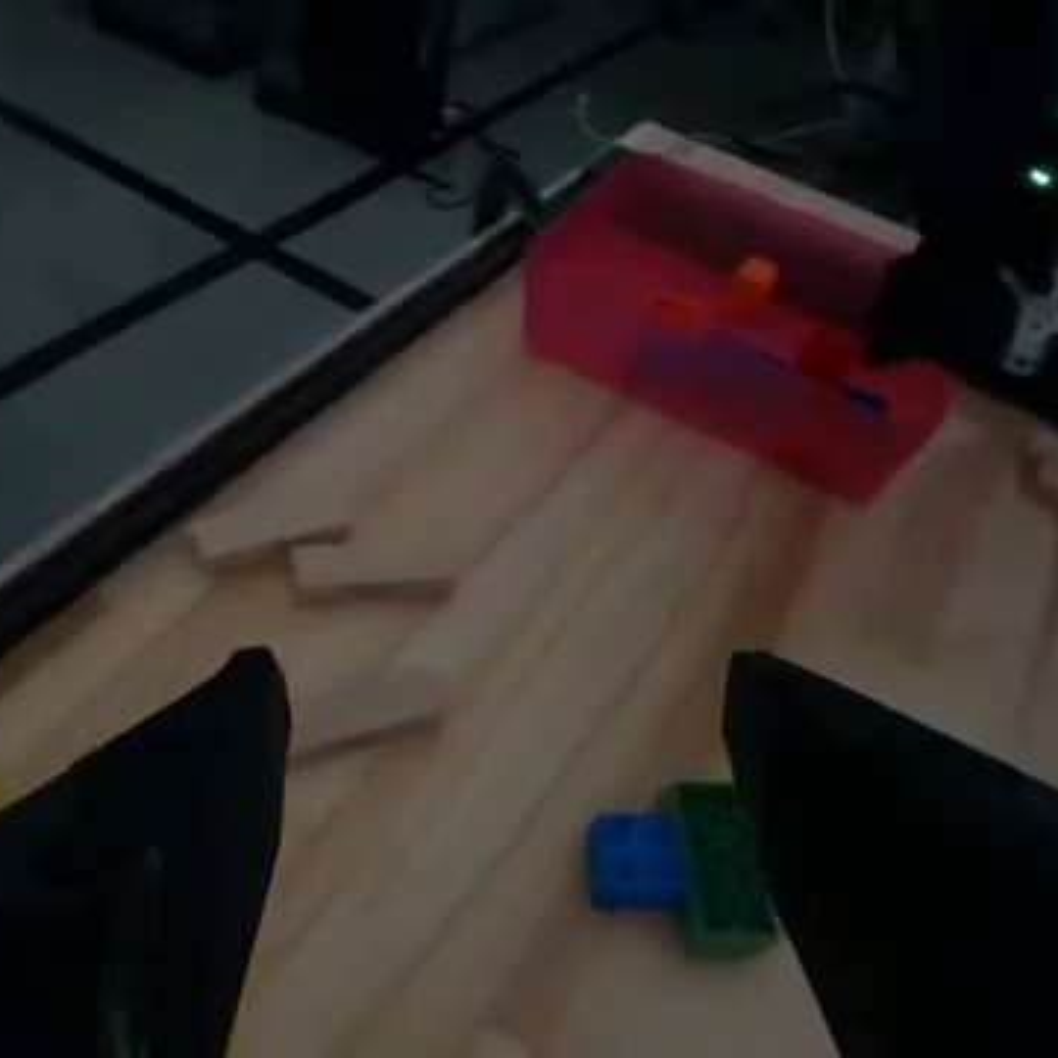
Q: Would the blue brick near (633, 850) go between two walls 23 millimetres apart?
A: No
